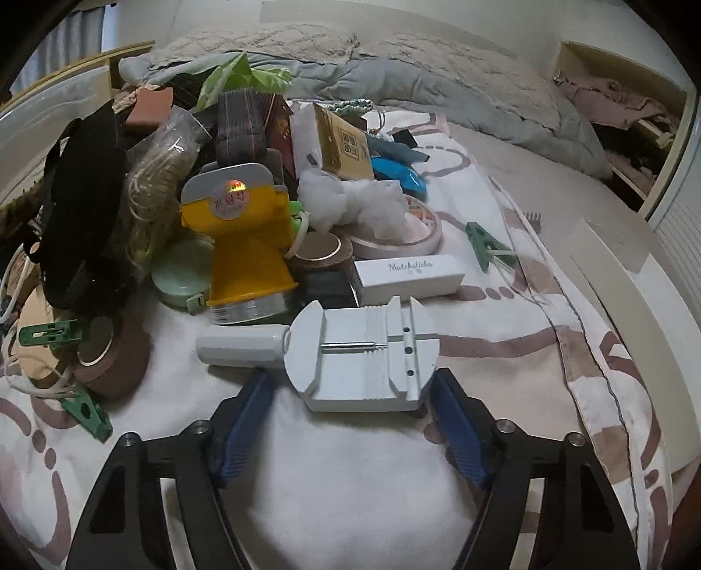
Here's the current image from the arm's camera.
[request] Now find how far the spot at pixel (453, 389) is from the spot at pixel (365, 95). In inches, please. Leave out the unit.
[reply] 24.0
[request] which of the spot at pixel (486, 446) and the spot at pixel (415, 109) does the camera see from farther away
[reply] spot at pixel (415, 109)
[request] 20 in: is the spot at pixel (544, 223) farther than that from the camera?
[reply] No
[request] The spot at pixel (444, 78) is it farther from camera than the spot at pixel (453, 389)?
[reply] Yes
